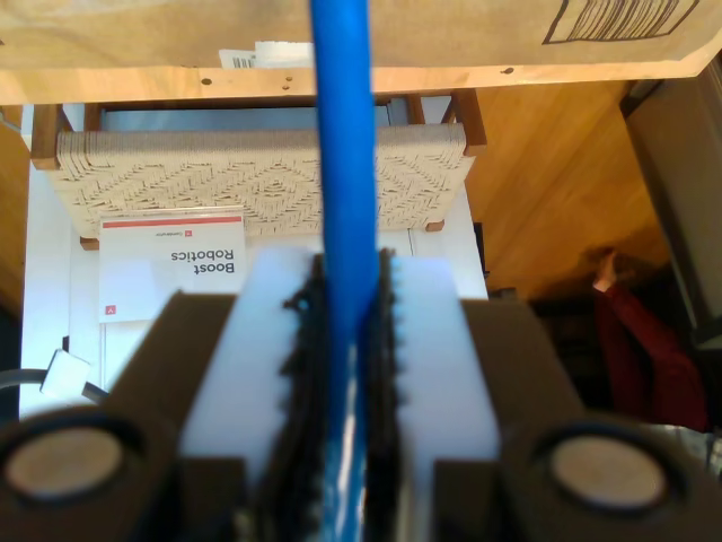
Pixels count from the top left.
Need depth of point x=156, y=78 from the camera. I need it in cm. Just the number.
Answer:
54
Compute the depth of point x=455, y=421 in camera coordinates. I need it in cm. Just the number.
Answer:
7
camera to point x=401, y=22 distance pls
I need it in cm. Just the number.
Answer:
34
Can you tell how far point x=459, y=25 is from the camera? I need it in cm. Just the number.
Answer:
35
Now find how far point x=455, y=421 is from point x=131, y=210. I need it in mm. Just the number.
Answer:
1543
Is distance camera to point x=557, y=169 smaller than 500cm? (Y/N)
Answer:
Y
